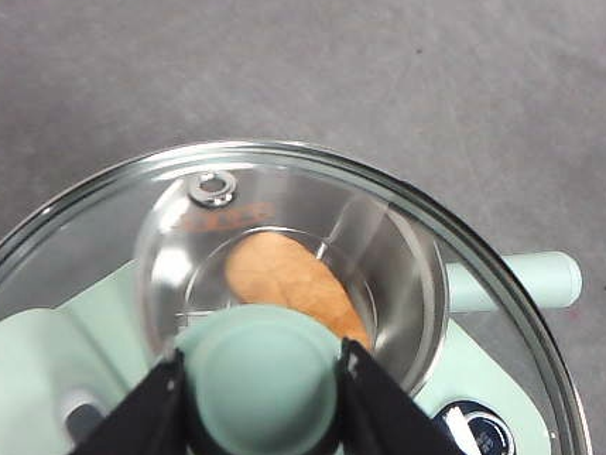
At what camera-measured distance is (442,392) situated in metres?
0.38

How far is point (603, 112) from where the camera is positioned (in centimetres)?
57.4

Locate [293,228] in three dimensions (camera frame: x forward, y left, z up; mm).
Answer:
(193, 3, 0)

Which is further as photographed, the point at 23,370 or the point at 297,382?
the point at 23,370

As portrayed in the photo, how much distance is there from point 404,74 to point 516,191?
13.8 cm

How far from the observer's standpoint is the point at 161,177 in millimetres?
176

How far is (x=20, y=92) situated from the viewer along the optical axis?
1.651ft

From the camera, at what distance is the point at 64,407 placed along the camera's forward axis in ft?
1.06

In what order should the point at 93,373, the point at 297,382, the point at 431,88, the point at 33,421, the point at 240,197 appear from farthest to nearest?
1. the point at 431,88
2. the point at 93,373
3. the point at 33,421
4. the point at 240,197
5. the point at 297,382

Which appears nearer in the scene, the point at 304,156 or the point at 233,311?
the point at 233,311

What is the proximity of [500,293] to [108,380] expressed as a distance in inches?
9.22

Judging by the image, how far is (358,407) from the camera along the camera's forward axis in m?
0.10

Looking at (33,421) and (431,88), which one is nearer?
(33,421)

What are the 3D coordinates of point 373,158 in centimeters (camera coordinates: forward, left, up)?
(52.0, -5.7, 5.5)

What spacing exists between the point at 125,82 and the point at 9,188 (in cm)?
12.8

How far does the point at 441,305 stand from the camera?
0.601 ft

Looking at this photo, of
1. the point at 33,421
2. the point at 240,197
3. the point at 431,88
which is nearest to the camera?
the point at 240,197

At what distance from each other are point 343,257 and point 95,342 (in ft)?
0.66

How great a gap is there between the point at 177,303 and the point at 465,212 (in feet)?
1.19

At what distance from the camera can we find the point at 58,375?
1.081ft

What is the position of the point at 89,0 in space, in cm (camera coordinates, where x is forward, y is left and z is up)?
(55.5, 18.9, 20.1)

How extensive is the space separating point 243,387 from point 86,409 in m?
0.25

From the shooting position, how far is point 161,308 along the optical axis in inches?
7.19
